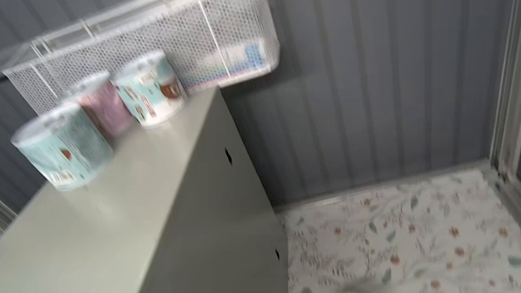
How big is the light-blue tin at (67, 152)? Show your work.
Actual size ≈ 9.2 cm
Endpoints: (40, 115), (89, 181)
Size in the image = √((89 - 40)² + (181 - 115)²) = 82 px
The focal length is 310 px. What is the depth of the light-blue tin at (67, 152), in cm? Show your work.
Depth = focal length · actual size / size in the image = 310 · 9.2 / 82 = 34.8 cm
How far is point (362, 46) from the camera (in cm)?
53.7
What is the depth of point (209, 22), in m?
0.396
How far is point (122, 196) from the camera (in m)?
0.305
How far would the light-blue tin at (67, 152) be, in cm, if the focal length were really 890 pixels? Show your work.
Depth = focal length · actual size / size in the image = 890 · 9.2 / 82 = 99.9 cm
